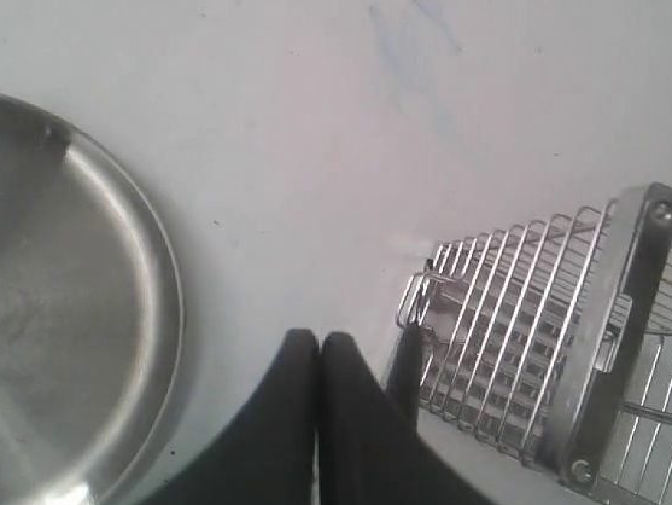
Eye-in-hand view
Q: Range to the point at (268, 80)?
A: ~373 millimetres.
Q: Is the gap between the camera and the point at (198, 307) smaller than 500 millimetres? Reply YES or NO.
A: YES.
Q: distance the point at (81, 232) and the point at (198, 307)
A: ~79 millimetres.
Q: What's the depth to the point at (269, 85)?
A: ~373 millimetres.
